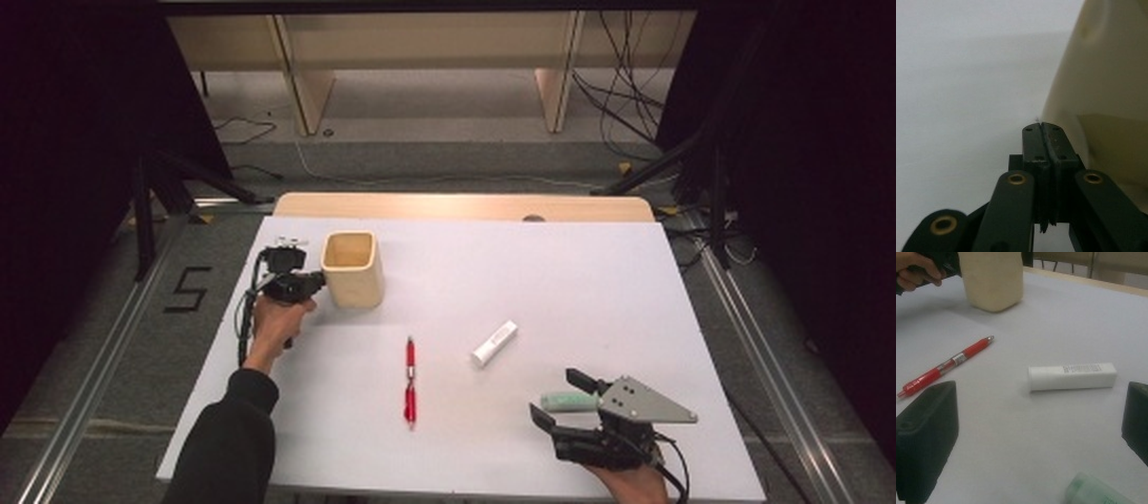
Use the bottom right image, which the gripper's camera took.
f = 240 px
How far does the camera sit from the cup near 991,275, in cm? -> 37.3
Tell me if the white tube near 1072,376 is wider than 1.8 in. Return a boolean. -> false
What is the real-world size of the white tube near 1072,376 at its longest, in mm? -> 88
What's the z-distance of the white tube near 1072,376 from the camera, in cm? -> 24.2
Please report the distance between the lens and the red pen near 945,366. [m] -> 0.287
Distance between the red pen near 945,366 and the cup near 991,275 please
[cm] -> 17.4
